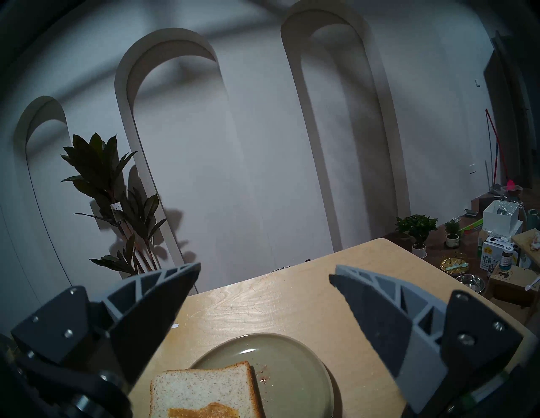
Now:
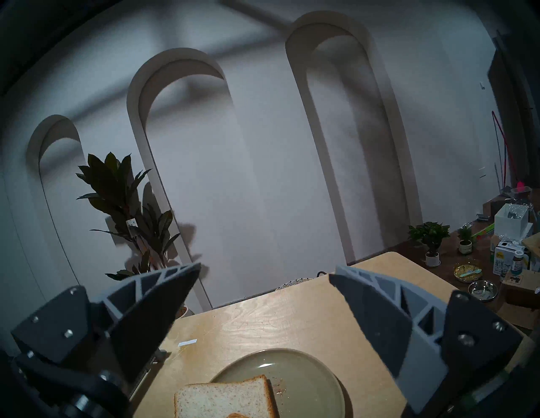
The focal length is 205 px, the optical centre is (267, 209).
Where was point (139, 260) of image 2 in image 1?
[123, 245]
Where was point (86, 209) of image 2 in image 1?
[70, 192]
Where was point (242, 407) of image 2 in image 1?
[223, 396]
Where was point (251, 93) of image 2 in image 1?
[243, 75]
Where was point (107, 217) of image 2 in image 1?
[92, 200]
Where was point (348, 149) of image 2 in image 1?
[340, 139]
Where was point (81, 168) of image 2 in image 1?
[66, 149]
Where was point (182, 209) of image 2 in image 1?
[169, 194]
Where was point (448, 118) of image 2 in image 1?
[441, 112]
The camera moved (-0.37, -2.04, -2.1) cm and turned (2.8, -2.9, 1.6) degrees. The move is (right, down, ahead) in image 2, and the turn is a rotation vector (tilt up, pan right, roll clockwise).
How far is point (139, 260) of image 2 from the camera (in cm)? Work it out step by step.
Same point in image 1: (123, 245)
Lens distortion: too large to triangulate
Depth ≈ 159.4 cm
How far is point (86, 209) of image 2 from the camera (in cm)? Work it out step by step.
Same point in image 1: (70, 192)
Lens distortion: too large to triangulate
Depth ≈ 167.8 cm
